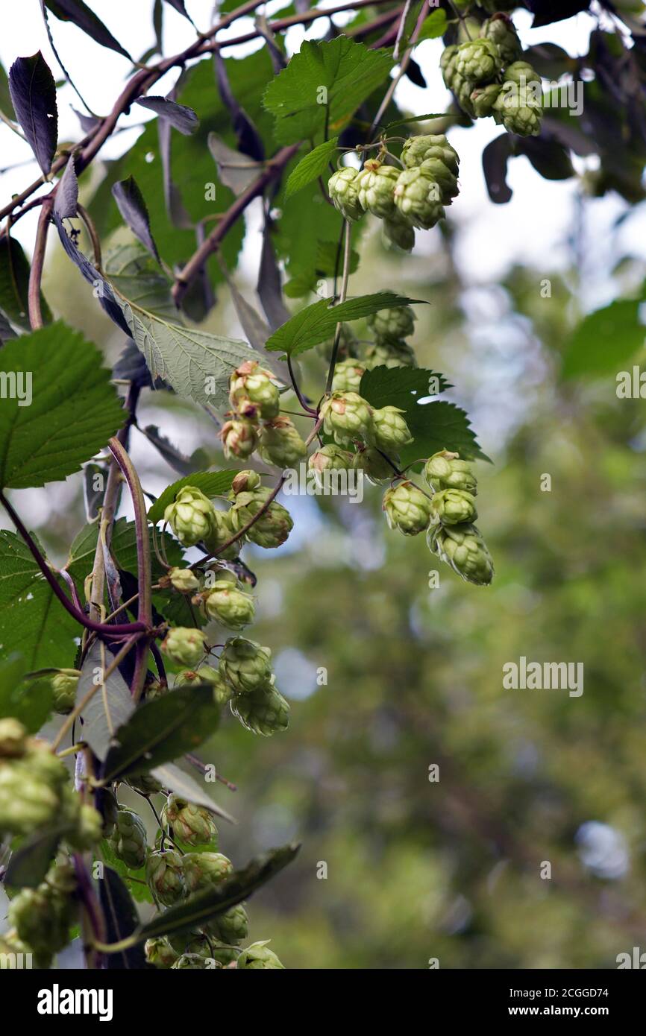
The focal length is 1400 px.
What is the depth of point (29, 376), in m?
0.565
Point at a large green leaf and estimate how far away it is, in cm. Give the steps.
Pixel: (220, 896)
Endpoints: (141, 940), (299, 847)
Size in pixels = sqrt((299 - 141)**2 + (940 - 847)**2) = 183 px
Real size ~ 6.9 cm
Distance from the camera = focal length * real size / size in pixels = 1400 * 6.9 / 183 = 52.8 cm
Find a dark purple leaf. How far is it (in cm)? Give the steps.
Pixel: (35, 106)
Endpoints: (27, 58), (45, 175)
Size in pixels = sqrt((45 - 27)**2 + (175 - 58)**2) = 118 px
Real size ~ 5.9 cm
Distance from the camera = focal length * real size / size in pixels = 1400 * 5.9 / 118 = 70.0 cm
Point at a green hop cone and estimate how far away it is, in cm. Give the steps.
Pixel: (462, 552)
Endpoints: (436, 526), (491, 578)
Size in pixels = sqrt((491 - 436)**2 + (578 - 526)**2) = 76 px
Real size ~ 3.4 cm
Distance from the camera = focal length * real size / size in pixels = 1400 * 3.4 / 76 = 62.6 cm
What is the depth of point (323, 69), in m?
0.713
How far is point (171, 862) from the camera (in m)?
0.589
